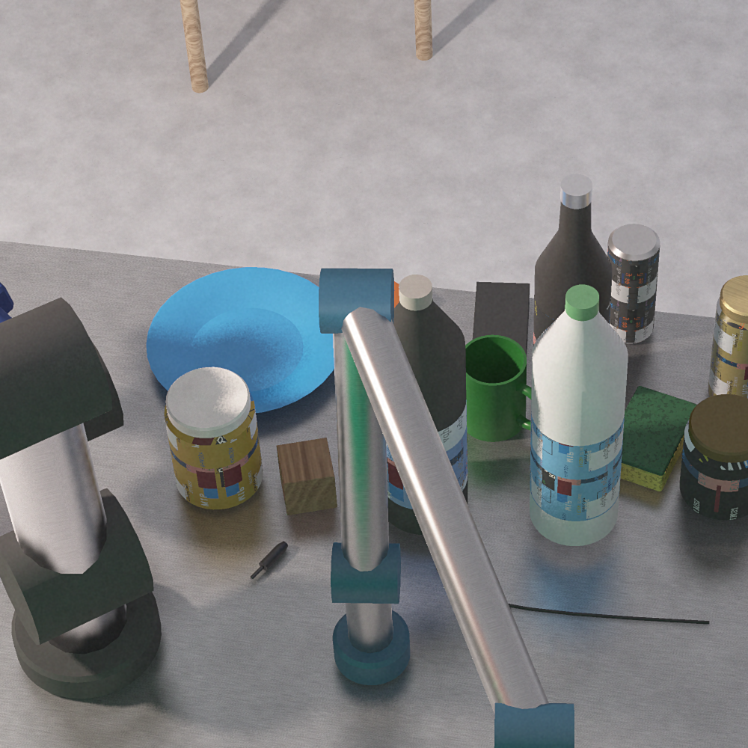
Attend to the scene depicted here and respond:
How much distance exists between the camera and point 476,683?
6.875 feet

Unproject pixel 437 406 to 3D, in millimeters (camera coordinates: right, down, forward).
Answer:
(59, 30, 2071)

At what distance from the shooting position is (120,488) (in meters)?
2.268

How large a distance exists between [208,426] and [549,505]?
338 millimetres

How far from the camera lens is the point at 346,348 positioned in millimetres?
1876

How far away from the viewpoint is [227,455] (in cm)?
217.9

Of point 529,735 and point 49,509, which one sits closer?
point 529,735

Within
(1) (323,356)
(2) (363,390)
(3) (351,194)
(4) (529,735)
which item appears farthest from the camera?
(3) (351,194)

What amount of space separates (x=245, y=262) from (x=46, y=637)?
1484 mm

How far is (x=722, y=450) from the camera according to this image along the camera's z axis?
7.000 feet

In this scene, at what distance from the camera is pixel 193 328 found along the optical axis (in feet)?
7.880

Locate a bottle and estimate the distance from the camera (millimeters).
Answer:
(577, 423), 2056 millimeters

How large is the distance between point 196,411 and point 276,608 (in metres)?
0.206

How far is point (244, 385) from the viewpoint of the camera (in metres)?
2.184

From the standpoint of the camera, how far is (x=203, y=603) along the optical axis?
7.118ft

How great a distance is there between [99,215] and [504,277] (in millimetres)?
654

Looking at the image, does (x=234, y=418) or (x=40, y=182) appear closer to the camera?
(x=234, y=418)

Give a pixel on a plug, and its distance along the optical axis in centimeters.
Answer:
[271,558], 218.9 centimeters

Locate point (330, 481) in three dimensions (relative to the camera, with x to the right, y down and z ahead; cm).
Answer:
(-4.3, 10.6, 220.7)
